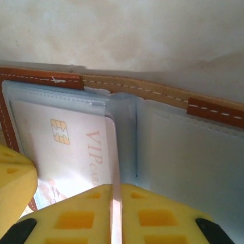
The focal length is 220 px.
Operator: Move the end effector until it points at the white credit card at (x=75, y=148) — how far in each direction, sideways and vertical, in m?
Robot: 0.018 metres left, 0.015 metres up
Operator: Estimate the distance from the camera to the white credit card at (x=75, y=148). (in m)
Robot: 0.097 metres
